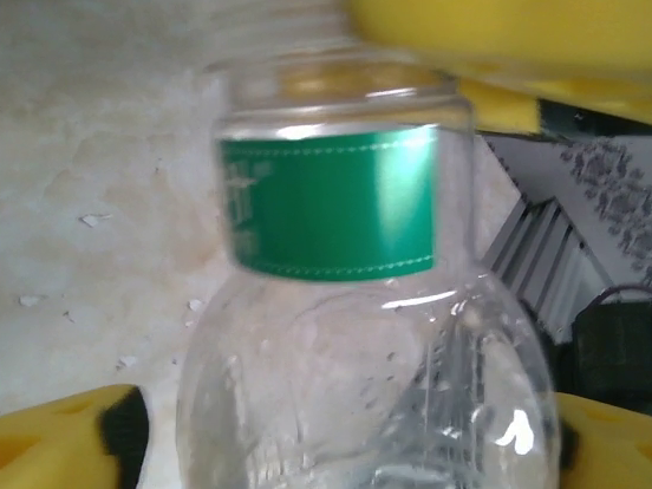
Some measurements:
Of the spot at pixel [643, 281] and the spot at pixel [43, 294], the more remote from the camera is the spot at pixel [643, 281].
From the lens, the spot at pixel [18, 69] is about 25.4cm away.
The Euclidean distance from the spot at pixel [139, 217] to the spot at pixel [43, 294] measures 6.5cm.
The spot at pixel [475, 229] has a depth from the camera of 47.8cm.
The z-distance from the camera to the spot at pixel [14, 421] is 7.5cm.
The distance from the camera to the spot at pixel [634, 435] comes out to 7.1cm.
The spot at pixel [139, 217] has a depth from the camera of 26.7cm.
